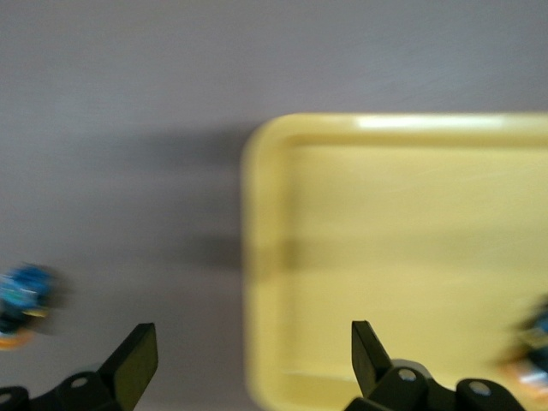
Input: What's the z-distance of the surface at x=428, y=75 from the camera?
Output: Close to 0.233 m.
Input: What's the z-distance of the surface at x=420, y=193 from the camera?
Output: Close to 0.254 m.
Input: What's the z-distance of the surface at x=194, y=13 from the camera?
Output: Close to 0.245 m.
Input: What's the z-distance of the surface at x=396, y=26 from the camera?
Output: Close to 0.228 m.
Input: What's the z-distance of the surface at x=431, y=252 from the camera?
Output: Close to 0.265 m.
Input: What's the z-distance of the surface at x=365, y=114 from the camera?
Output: Close to 0.245 m.
